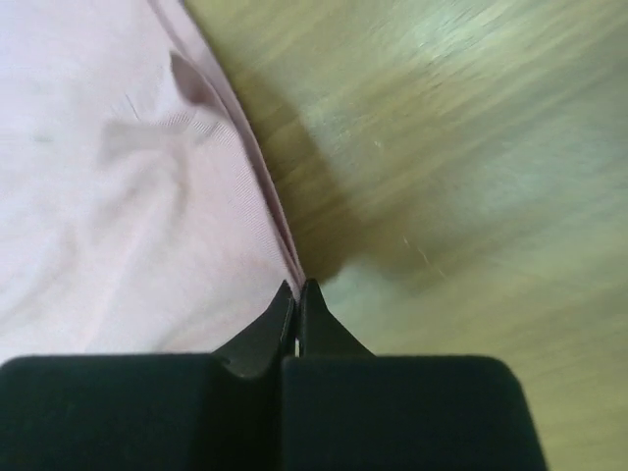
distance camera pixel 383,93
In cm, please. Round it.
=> 14 cm
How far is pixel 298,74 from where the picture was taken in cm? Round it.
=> 14 cm
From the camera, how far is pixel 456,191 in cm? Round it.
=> 14 cm
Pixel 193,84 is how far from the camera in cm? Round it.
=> 15 cm
